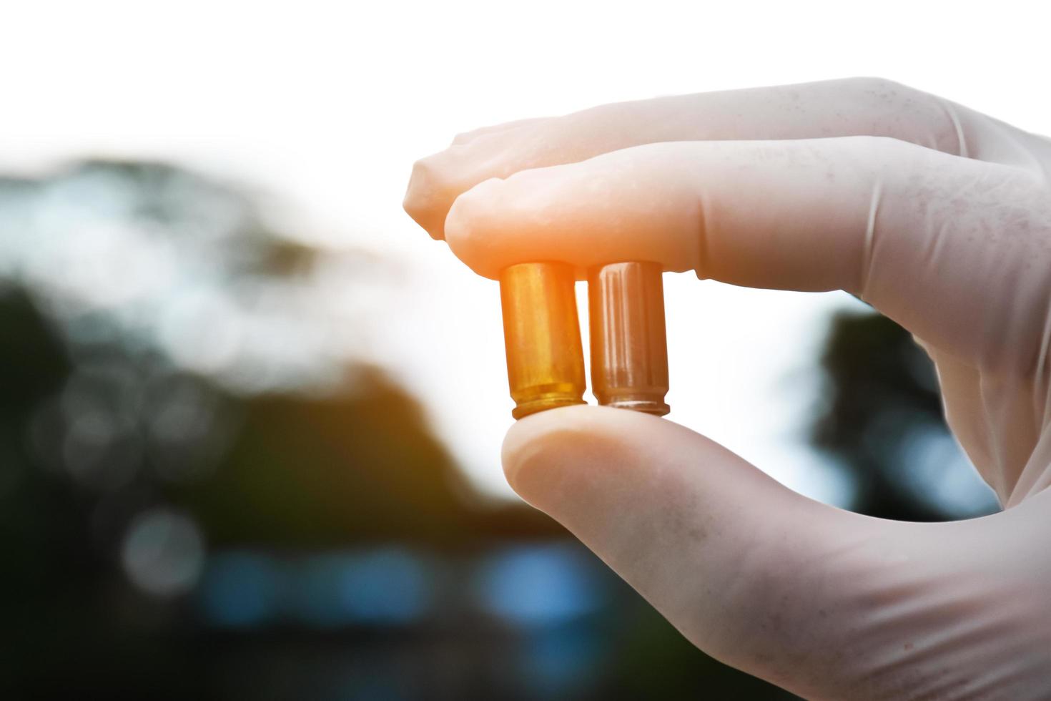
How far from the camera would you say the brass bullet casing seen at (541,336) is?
approx. 17.7 cm
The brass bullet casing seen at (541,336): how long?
approx. 1.8 cm
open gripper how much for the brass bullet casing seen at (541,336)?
approx. 1.0 cm
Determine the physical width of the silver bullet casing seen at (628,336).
approx. 0.9 cm
